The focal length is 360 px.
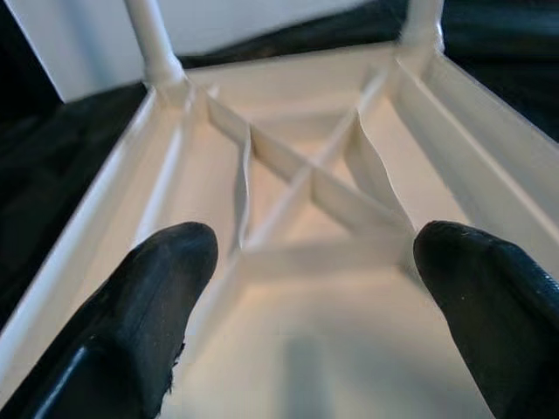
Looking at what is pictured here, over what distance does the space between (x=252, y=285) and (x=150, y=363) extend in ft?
0.351

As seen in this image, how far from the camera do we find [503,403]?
69mm

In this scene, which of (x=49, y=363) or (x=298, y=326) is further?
(x=298, y=326)

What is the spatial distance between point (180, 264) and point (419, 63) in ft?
0.957

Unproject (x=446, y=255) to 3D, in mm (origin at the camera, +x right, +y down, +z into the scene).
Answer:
(40, 11, 87)

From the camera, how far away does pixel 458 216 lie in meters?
0.183

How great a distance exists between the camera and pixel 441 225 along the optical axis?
0.314 ft

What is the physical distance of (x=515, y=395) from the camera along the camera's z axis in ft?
0.217

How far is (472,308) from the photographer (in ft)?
0.252

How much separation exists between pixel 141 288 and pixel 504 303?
2.71 inches

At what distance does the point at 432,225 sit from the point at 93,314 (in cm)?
8.5

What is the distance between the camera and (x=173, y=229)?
0.298 ft

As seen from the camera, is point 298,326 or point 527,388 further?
point 298,326

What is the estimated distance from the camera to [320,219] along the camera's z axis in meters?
0.201

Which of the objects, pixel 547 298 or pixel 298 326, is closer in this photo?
pixel 547 298

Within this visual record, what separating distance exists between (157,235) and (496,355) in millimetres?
78

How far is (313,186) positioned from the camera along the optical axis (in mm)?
210

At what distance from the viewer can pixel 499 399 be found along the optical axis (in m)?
0.071

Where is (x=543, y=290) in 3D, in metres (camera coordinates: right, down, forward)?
(0.045, 0.014, 0.061)

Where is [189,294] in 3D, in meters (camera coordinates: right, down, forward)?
(-0.023, 0.021, 0.086)

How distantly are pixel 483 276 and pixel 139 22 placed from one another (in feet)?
0.984
